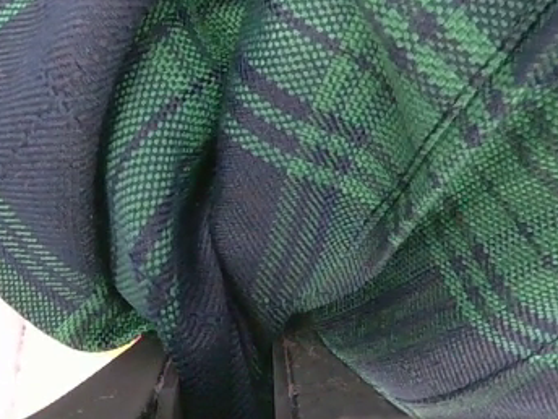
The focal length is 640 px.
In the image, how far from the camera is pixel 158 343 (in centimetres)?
10.6

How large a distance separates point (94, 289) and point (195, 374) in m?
0.022

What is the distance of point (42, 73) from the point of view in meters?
0.095

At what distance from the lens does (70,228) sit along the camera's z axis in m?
0.100

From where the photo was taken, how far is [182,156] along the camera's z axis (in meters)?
0.099

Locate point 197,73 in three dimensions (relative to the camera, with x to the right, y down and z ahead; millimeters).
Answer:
(-13, -21, 100)

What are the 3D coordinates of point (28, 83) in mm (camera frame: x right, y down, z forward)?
(-38, -19, 96)

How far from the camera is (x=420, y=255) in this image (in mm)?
112

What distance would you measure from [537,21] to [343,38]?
26mm

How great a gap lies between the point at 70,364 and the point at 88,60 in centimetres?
17.7

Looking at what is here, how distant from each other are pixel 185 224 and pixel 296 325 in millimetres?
30

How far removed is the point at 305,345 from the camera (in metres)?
0.106

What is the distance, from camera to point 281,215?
10.1cm

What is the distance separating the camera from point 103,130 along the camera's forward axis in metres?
0.097

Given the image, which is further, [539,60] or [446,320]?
[446,320]

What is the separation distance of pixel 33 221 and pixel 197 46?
38 mm

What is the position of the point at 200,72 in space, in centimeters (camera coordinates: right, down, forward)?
(-1.2, -2.1, 10.0)

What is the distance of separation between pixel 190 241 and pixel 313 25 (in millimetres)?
38

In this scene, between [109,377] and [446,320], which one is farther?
[446,320]

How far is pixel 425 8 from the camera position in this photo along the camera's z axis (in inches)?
3.42
